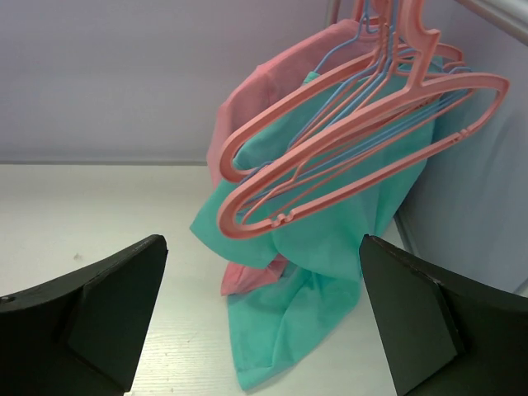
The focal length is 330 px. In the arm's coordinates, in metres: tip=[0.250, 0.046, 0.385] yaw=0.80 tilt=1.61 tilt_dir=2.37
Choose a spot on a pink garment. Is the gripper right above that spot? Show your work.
Pink garment: pixel (238, 106)
Spot straight below the gripper: below the picture
Offset right in the picture ≈ -0.029 m
Offset up in the picture ≈ 0.242 m
Picture right, in the arm's axes = (cos(yaw), sin(yaw)) = (cos(0.80), sin(0.80)) = (0.697, 0.717)
Picture up, in the arm's axes = (-sin(yaw), cos(yaw)) = (-0.717, 0.697)
Move = offset right × picture right + offset up × picture up = -0.029 × (0.697, 0.717) + 0.242 × (-0.717, 0.697) = (-0.194, 0.148) m
Target = tip + move = (0.250, 0.046) + (-0.194, 0.148) = (0.056, 0.194) m
Distance to move = √((-0.194)² + 0.148²) = 0.244 m
Lined up (within 0.02 m)? 0.244 ≥ 0.02, so no
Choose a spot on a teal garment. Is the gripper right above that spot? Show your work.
Teal garment: pixel (313, 280)
Spot straight below the gripper: below the picture
Offset right in the picture ≈ 0.088 m
Offset up in the picture ≈ 0.185 m
Picture right, in the arm's axes = (cos(yaw), sin(yaw)) = (cos(0.80), sin(0.80)) = (0.697, 0.717)
Picture up, in the arm's axes = (-sin(yaw), cos(yaw)) = (-0.717, 0.697)
Move = offset right × picture right + offset up × picture up = 0.088 × (0.697, 0.717) + 0.185 × (-0.717, 0.697) = (-0.071, 0.192) m
Target = tip + move = (0.250, 0.046) + (-0.071, 0.192) = (0.179, 0.238) m
Distance to move = √((-0.071)² + 0.192²) = 0.205 m
Lined up (within 0.02 m)? 0.205 ≥ 0.02, so no
